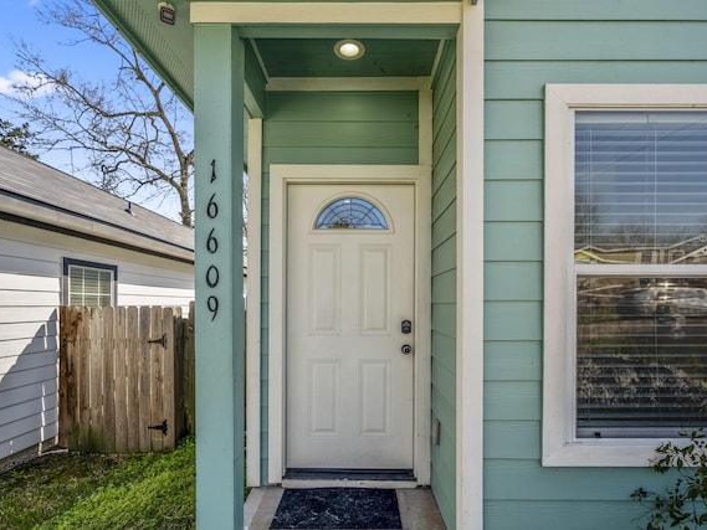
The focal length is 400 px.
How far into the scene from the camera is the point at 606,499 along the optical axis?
164cm

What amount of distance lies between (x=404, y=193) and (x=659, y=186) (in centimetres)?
136

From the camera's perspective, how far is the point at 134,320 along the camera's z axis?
3502mm

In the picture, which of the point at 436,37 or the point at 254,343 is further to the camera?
the point at 254,343

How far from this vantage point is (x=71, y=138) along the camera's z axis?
30.4 feet

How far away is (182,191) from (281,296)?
8815 millimetres

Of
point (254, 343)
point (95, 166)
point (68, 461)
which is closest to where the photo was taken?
point (254, 343)

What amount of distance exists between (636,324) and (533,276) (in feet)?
1.56

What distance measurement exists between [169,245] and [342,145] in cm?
361

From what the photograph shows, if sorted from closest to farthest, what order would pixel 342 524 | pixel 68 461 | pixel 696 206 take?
pixel 696 206, pixel 342 524, pixel 68 461

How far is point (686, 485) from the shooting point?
5.34 feet

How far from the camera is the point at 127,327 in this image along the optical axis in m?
3.50

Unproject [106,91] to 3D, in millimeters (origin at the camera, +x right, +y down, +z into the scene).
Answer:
(-5643, -3975, 9215)

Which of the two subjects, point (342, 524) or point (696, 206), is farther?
point (342, 524)

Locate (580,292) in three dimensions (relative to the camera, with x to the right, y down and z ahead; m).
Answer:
(0.96, 0.12, 1.66)

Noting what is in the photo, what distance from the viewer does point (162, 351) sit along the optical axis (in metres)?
3.48

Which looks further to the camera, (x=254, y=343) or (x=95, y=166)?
(x=95, y=166)

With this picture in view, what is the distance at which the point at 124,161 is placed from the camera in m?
9.67

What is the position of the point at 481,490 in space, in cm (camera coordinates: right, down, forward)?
(53, 94, 164)

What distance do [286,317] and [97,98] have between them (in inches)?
372

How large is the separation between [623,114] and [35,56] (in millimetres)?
11494

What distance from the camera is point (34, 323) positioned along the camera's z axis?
343cm

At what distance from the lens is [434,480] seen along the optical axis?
2.33m
